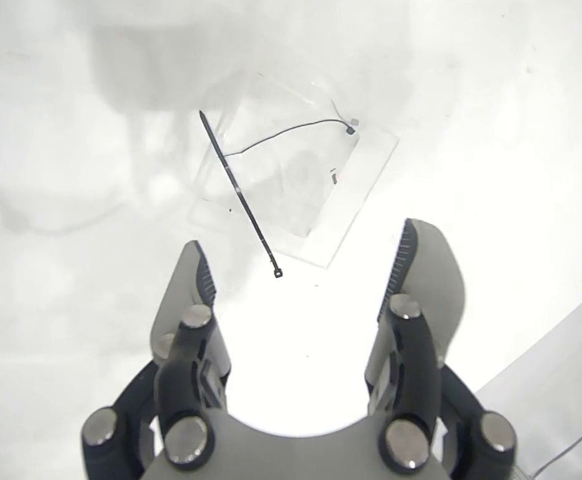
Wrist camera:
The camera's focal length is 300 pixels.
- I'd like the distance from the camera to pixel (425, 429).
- About 6.1 cm
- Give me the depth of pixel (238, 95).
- About 17.7 cm
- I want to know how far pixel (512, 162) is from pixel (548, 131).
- About 4.4 cm
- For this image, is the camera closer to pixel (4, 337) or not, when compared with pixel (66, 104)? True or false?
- False
